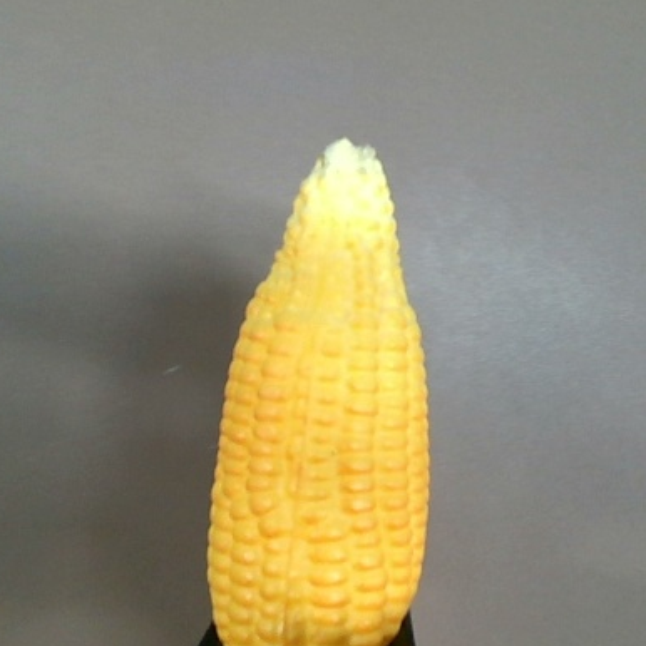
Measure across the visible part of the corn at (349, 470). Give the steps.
True size: about 4.0 cm
Edge pixels: (218, 460), (427, 476)
Apparent size = sqrt((427 - 218)^2 + (476 - 460)^2) = 210 px
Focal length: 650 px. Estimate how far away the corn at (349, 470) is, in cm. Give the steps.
Depth = focal length * true size / apparent size = 650 * 4.0 / 210 = 12.4 cm
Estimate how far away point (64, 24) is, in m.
0.208
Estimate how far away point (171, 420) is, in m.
0.231
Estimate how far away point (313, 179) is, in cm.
12.8
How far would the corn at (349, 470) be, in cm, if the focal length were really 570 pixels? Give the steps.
Depth = focal length * true size / apparent size = 570 * 4.0 / 210 = 10.9 cm
